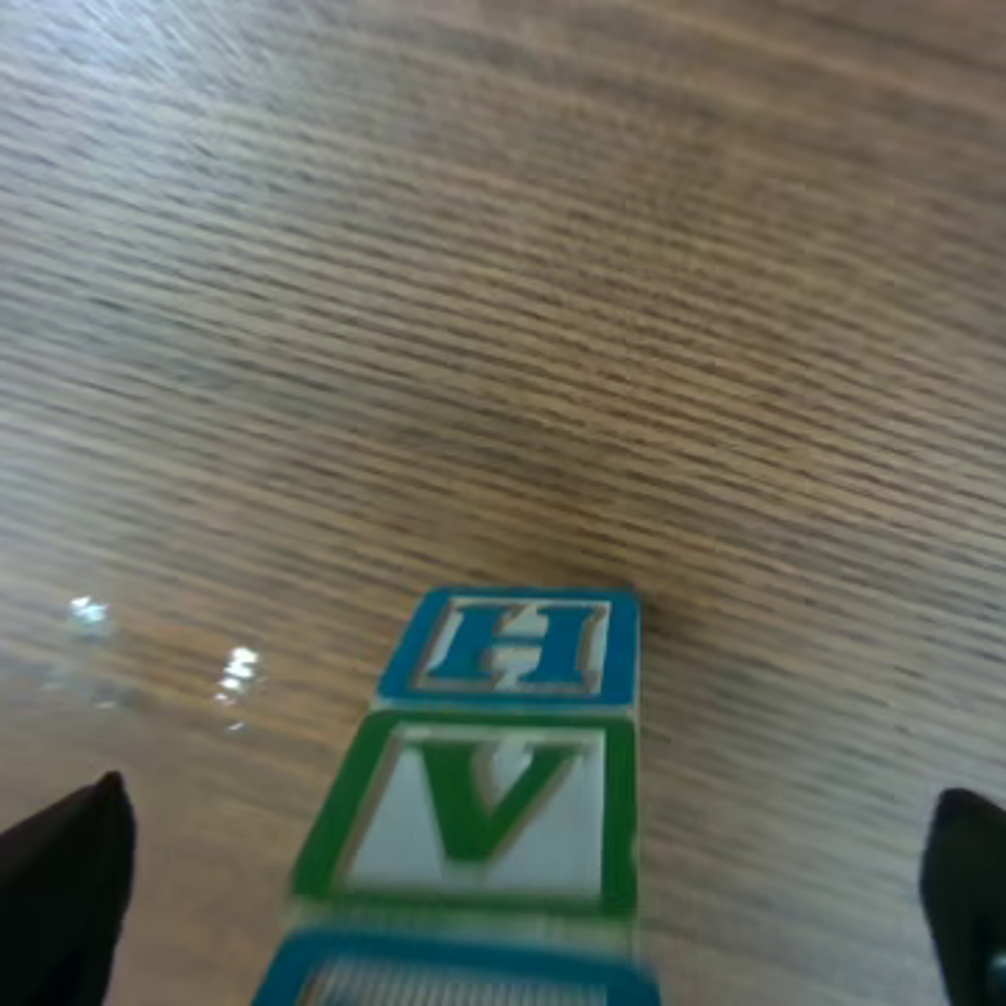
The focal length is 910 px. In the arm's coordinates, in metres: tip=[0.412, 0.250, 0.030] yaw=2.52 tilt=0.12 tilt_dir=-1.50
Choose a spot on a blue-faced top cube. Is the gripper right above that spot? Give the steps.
Blue-faced top cube: pixel (509, 646)
Spot straight below the gripper: (548, 653)
Offset right in the picture ≈ -0.004 m
Offset up in the picture ≈ 0.011 m
Picture right, in the arm's axes = (cos(yaw), sin(yaw)) = (cos(2.52), sin(2.52)) = (-0.813, 0.582)
Picture up, in the arm's axes = (-sin(yaw), cos(yaw)) = (-0.582, -0.813)
Move = offset right × picture right + offset up × picture up = -0.004 × (-0.813, 0.582) + 0.011 × (-0.582, -0.813) = (-0.003, -0.011) m
New position = tip + move = (0.412, 0.250) + (-0.003, -0.011) = (0.409, 0.239) m
Length of the move = √((-0.003)² + (-0.011)²) = 0.011 m
Lined up (within 0.02 m)? 0.011 < 0.02, so yes
